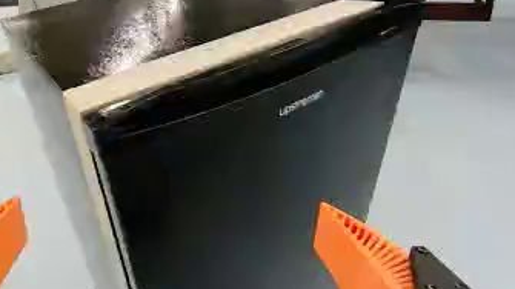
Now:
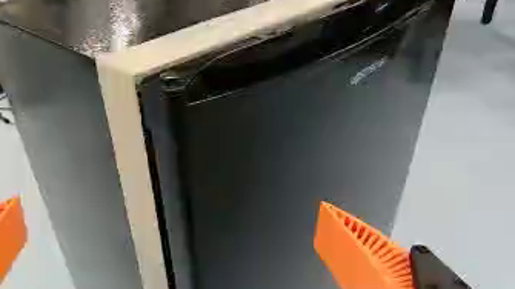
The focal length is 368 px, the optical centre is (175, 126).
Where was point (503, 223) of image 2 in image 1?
[507, 236]
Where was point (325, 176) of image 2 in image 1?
[262, 186]
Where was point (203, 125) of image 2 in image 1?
[131, 150]
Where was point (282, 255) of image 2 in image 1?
[222, 247]
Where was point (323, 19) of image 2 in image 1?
[251, 65]
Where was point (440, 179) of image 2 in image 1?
[452, 185]
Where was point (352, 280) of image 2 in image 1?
on the gripper
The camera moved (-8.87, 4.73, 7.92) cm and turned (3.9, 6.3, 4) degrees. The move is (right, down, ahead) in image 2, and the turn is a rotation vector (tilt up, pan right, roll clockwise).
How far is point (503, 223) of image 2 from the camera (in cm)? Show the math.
Match in image 1: (507, 236)
Lens distortion: small
Without the rotation = (507, 236) rotated by (-3.9, -6.3, -4) degrees = (452, 232)
Parallax in x = 452 - 503 = -51 px
Pixels from centre = 452 - 175 = 277 px
Depth = (focal length * move right - pixels from centre * move ahead) / parallax = (368 * (-8.87) - 277 * 7.92) / (-51) = (-3264.16 - 2193.84) / (-51) = -5458 / (-51) = 107.0 cm
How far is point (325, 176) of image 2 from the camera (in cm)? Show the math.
Match in image 1: (262, 186)
Lens distortion: small
Without the rotation = (262, 186) rotated by (-3.9, -6.3, -4) degrees = (226, 206)
Parallax in x = 226 - 325 = -99 px
Pixels from centre = 226 - 175 = 51 px
Depth = (focal length * move right - pixels from centre * move ahead) / parallax = (368 * (-8.87) - 51 * 7.92) / (-99) = (-3264.16 - 403.92) / (-99) = -3668.08 / (-99) = 37.1 cm
